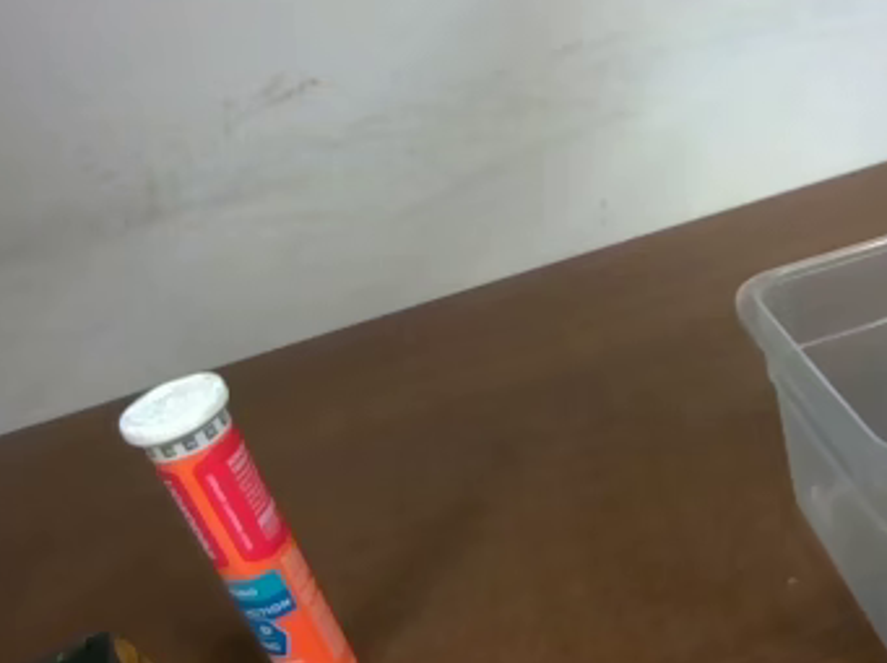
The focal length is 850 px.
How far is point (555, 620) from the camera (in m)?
0.333
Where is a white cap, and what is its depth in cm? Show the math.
Position in the image: (185, 401)
Endpoints: (122, 436), (224, 384)
Size in the image = √((224 - 122)² + (436 - 384)²) = 114 px
Actual size ≈ 3.3 cm
Depth = focal length · actual size / size in the image = 850 · 3.3 / 114 = 24.6 cm
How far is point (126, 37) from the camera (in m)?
0.524
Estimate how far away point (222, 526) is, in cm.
27.5
